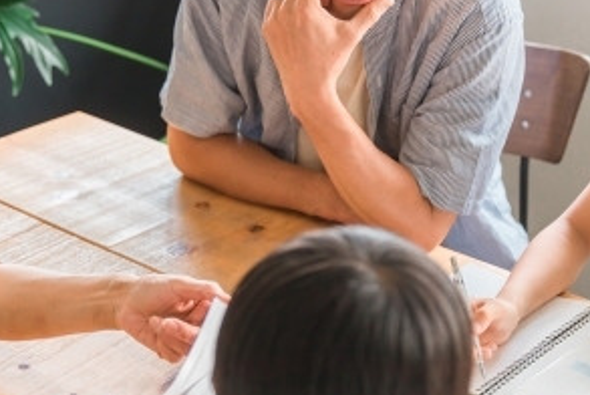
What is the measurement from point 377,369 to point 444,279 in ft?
0.27

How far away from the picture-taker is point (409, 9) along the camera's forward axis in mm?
1867

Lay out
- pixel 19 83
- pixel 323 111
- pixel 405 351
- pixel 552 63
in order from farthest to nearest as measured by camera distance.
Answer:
pixel 19 83, pixel 552 63, pixel 323 111, pixel 405 351

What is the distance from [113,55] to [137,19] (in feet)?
0.36

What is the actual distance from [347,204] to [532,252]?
27cm

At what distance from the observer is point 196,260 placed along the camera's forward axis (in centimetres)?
169

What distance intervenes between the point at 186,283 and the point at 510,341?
371mm

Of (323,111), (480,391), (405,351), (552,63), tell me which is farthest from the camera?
(552,63)

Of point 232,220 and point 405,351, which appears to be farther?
point 232,220

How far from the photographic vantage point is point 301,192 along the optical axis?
71.3 inches

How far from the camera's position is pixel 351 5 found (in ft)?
5.91

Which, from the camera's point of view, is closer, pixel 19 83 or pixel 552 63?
pixel 552 63

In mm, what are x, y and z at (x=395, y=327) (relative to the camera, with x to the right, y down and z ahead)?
(64, 83, 867)

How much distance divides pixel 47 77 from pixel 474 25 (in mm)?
1281

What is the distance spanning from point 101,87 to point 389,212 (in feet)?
5.41

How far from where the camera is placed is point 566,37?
2712 mm

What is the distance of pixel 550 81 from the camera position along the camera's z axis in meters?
2.14

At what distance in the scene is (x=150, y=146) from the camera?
2024 millimetres

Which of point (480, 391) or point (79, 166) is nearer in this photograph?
point (480, 391)

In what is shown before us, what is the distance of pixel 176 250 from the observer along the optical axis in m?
1.72

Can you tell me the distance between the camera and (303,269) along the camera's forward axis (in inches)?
34.9

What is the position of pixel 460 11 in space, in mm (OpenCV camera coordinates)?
(222, -250, 1824)

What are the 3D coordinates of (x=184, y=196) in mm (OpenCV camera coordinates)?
(-151, -1, 1864)
